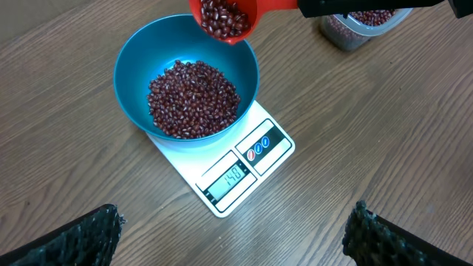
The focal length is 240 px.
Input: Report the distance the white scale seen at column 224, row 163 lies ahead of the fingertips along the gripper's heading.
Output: 8.1 inches
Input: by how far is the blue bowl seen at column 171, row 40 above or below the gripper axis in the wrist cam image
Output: Up by 1.7 inches
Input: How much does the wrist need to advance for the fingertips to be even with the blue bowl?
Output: 10.9 inches
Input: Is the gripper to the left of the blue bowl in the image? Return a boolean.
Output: False
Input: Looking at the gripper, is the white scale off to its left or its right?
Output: Left
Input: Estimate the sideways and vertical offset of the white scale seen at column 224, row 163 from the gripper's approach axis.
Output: Left by 0.7 inches, then down by 4.3 inches
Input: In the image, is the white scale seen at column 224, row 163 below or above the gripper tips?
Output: Above
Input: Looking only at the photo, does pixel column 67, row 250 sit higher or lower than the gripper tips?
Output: Lower
